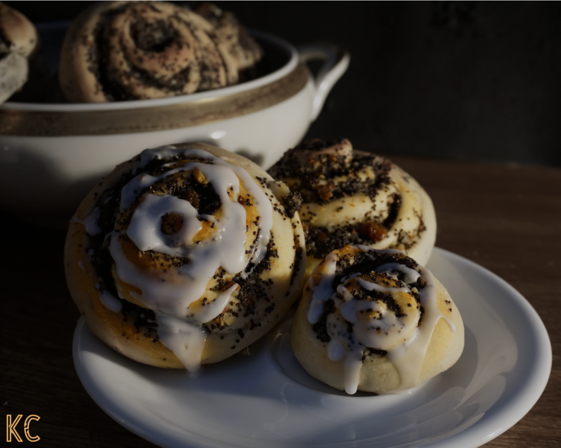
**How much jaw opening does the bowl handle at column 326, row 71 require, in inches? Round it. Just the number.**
1

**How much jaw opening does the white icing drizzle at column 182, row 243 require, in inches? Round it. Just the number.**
3

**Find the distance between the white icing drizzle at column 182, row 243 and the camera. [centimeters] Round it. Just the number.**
28

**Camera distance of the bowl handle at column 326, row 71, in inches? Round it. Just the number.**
18

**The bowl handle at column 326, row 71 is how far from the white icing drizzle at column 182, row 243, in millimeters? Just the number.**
218

